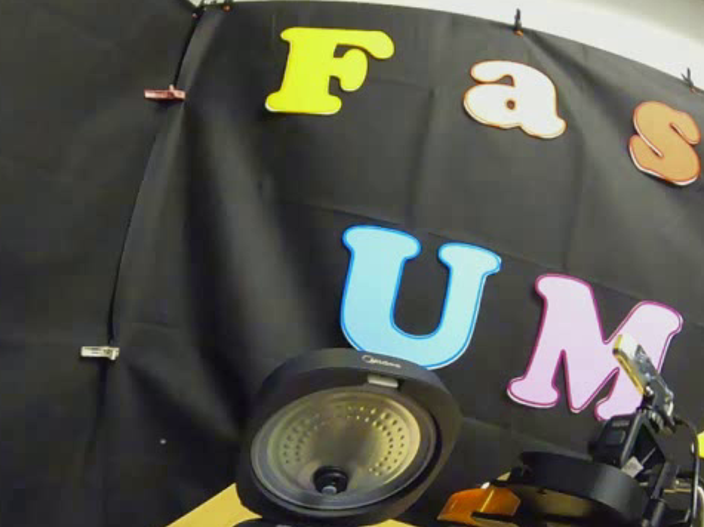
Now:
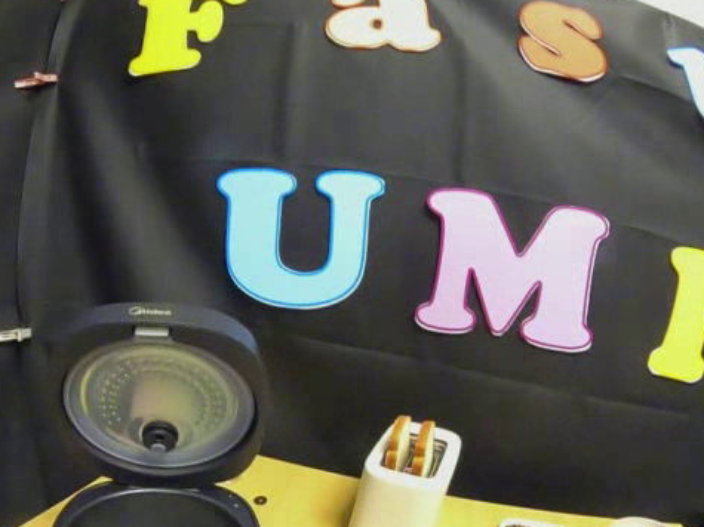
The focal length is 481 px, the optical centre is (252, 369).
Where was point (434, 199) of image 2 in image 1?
[542, 282]
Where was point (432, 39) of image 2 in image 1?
[557, 128]
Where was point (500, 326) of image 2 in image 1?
[578, 404]
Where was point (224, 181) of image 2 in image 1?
[351, 235]
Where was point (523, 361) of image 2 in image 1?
[591, 437]
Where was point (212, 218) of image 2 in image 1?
[331, 268]
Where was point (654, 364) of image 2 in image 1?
[697, 447]
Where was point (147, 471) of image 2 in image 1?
[303, 511]
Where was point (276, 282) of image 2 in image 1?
[387, 340]
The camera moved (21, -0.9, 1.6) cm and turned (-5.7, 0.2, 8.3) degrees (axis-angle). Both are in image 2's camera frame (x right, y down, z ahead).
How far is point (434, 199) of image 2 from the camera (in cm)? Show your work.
Same point in image 1: (542, 282)
Lens distortion: too large to triangulate
Depth by eye ≈ 80.0 cm
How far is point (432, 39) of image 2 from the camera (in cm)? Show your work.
Same point in image 1: (557, 128)
Lens distortion: too large to triangulate
Depth by eye ≈ 69.0 cm
